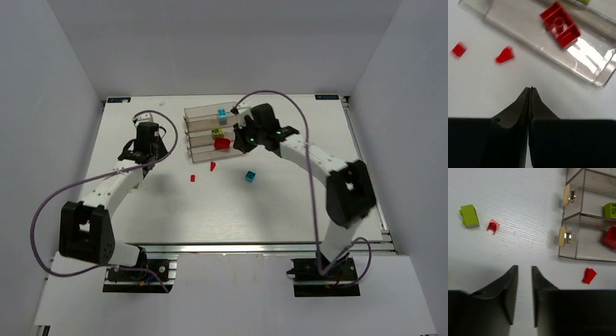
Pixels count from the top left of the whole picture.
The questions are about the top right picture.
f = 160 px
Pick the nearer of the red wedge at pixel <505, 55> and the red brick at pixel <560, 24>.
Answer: The red brick is in front.
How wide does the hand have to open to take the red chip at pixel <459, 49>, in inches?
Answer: Around 0.8 inches, I'd say.
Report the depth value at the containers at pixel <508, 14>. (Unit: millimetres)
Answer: Maybe 277 millimetres.
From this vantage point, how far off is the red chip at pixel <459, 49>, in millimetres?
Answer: Depth: 290 millimetres.
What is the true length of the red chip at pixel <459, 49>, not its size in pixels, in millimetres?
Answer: It's about 28 millimetres long.
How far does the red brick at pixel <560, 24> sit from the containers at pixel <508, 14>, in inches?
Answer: Best guess: 4.2 inches.
